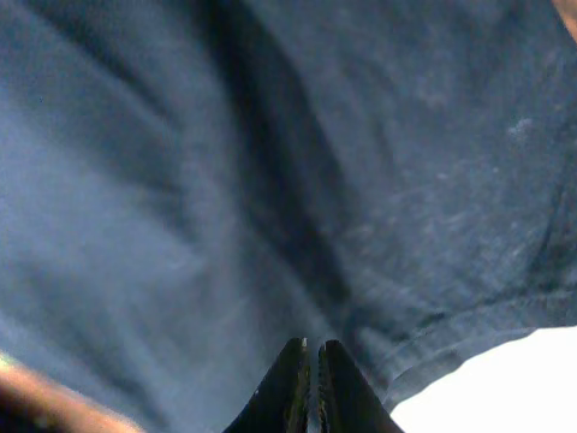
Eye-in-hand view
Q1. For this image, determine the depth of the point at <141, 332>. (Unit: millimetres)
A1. 213

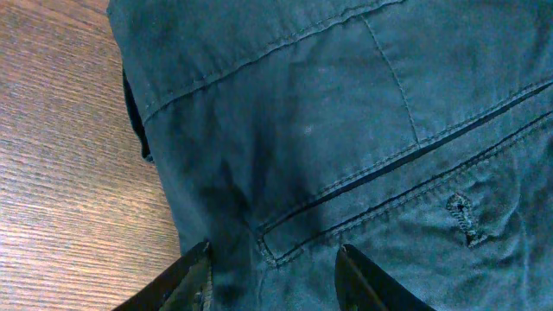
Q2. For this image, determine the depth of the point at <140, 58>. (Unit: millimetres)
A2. 95

